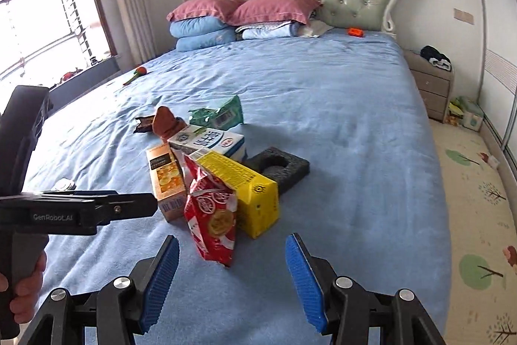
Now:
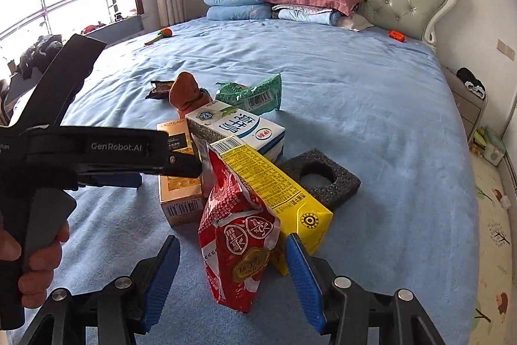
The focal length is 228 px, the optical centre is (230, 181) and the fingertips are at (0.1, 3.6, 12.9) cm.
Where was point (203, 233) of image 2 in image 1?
[187, 212]
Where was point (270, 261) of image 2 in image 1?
[239, 224]
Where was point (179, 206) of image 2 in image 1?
[171, 202]
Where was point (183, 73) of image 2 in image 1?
[160, 107]
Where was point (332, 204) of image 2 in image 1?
[285, 182]
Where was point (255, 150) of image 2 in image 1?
[220, 154]
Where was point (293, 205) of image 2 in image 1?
[247, 182]
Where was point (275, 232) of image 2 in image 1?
[233, 199]
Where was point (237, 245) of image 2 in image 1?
[207, 208]
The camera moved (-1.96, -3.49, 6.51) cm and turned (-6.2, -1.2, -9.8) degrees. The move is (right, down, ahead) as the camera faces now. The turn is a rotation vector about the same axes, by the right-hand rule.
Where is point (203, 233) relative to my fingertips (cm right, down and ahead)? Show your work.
Match in image 1: (187, 212)
Lens distortion: small
Without the rotation = (187, 212) rotated by (6.2, 1.2, 9.8) degrees = (190, 180)
Parallax in y = 180 - 233 = -53 px
Pixels from centre = 180 - 181 = -1 px
Depth = (focal length * move down - pixels from centre * move ahead) / parallax = (228 * (-3.49) - (-1) * 6.51) / (-53) = (-795.72 - (-6.51)) / (-53) = -789.21 / (-53) = 14.9 cm
Right of the camera = (x - centre x) * depth / focal length = (203 - 230) * 14.9 / 228 = -1.8 cm
Down from the camera = (y - centre y) * depth / focal length = (233 - 181) * 14.9 / 228 = 3.4 cm
From the fingertips = (right, down, depth) - fingertips = (-1.8, 3.4, 14.9) - (0.1, 3.6, 12.9) = (-1.9, -0.2, 2.0) cm
If I closed now, would that point be between the fingertips? no
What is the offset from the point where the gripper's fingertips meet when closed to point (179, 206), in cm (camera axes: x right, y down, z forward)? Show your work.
Match in image 1: (171, 202)
Lens distortion: small
Without the rotation = (171, 202) rotated by (6.2, 1.2, 9.8) degrees = (176, 167)
Parallax in y = 167 - 206 = -39 px
Pixels from centre = 167 - 181 = -14 px
Depth = (focal length * move down - pixels from centre * move ahead) / parallax = (228 * (-3.49) - (-14) * 6.51) / (-39) = (-795.72 - (-91.14)) / (-39) = -704.58 / (-39) = 18.1 cm
Right of the camera = (x - centre x) * depth / focal length = (179 - 230) * 18.1 / 228 = -4.0 cm
Down from the camera = (y - centre y) * depth / focal length = (206 - 181) * 18.1 / 228 = 2.0 cm
From the fingertips = (right, down, depth) - fingertips = (-4.0, 2.0, 18.1) - (0.1, 3.6, 12.9) = (-4.1, -1.6, 5.2) cm
If I closed now, would that point be between the fingertips? no
